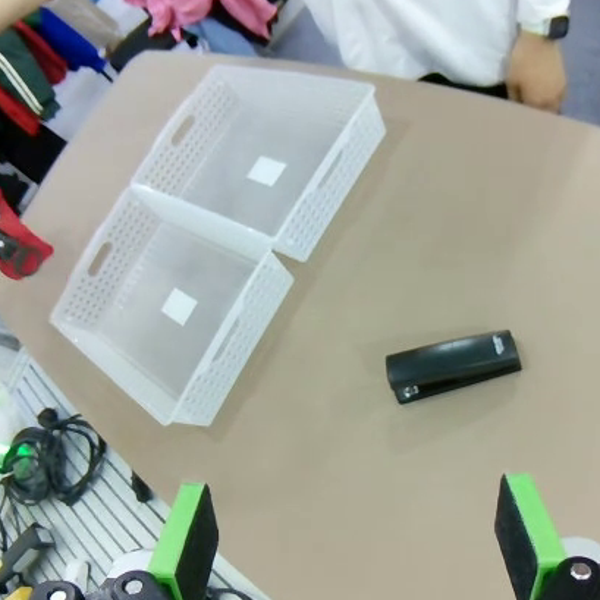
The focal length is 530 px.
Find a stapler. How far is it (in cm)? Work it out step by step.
Location: (454, 366)
Edges: (389, 381), (515, 346)
Apparent span = √((515 − 389)² + (381 − 346)²) = 131 px
True span ≈ 11.3 cm
Depth = focal length × true span / apparent span = 530 × 11.3 / 131 = 45.7 cm
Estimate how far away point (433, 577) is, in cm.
43.5
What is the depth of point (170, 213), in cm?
65.9
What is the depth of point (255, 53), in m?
2.160
